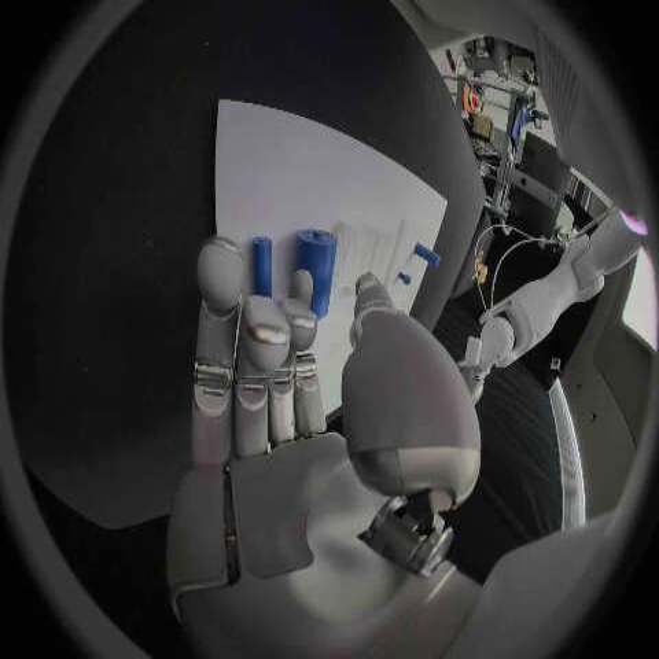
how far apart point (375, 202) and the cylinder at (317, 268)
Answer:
10.4 centimetres.
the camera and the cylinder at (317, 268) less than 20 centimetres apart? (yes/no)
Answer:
Yes.
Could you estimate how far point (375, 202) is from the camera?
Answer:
18.0 centimetres.
